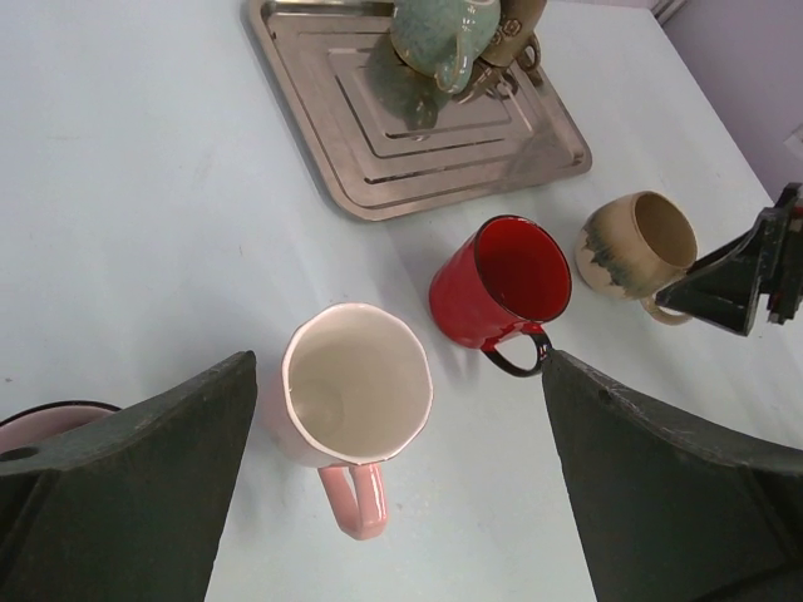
**in this photo, which way does the tan mug seen at (636, 243) have to slide to end up at the tray seen at (397, 147): right or left?**
left

**Based on this photo, does the end effector appear right of the red mug seen at (506, 282)? Answer yes or no.**
No.

**To put the tray seen at (397, 147) at the red mug seen at (506, 282), which way in the frame must it move? Answer with up or down.**
down

**In the image, going from the tan mug seen at (636, 243) to the tray seen at (397, 147), is the direction up or down?**
up

